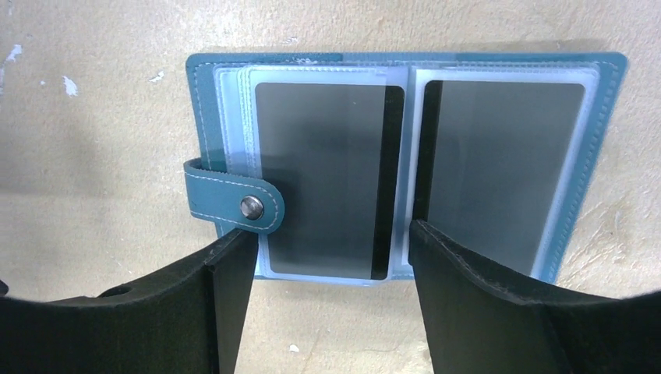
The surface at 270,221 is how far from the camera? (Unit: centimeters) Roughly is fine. Roughly 13cm
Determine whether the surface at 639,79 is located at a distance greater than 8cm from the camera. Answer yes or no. Yes
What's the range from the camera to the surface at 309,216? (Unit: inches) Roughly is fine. Roughly 6in
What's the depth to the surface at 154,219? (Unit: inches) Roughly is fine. Roughly 6in
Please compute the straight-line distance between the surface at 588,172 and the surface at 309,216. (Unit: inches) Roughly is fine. Roughly 4in
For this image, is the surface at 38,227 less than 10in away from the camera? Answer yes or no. Yes
